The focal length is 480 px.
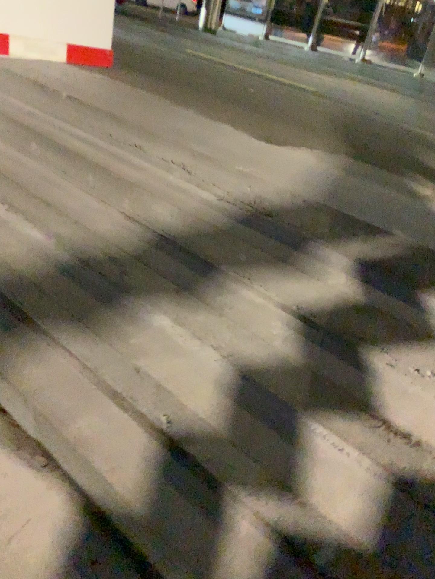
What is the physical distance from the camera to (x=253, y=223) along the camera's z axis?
6.90ft

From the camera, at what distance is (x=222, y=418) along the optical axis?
1521 mm

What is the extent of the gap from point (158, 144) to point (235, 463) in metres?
1.67

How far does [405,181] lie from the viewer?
9.10 ft

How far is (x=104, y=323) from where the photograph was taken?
1822mm

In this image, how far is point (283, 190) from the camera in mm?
2125

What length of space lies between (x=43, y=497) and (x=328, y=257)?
4.33 ft

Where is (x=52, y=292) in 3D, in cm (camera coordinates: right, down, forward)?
(-69, 4, 200)

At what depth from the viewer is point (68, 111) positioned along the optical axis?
2.88 m

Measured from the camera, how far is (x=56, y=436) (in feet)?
5.13

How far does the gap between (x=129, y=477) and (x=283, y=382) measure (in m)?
0.58

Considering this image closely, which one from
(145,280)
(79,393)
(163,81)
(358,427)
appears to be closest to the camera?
(358,427)

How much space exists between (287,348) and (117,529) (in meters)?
0.77

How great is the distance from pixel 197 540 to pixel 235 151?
1.86 m

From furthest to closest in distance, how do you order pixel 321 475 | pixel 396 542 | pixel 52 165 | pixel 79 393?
1. pixel 52 165
2. pixel 79 393
3. pixel 321 475
4. pixel 396 542

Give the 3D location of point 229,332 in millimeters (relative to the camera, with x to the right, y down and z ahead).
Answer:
(43, 176, 1702)

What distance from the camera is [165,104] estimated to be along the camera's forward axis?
3.28 metres

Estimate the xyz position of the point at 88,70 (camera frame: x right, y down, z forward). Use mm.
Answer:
(-1080, -1797, 4012)

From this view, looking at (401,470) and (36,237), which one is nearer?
(401,470)

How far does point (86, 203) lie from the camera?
231 cm

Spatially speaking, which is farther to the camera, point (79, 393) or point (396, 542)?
point (79, 393)

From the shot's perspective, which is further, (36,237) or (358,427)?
(36,237)

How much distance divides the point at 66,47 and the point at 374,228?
3.23 meters
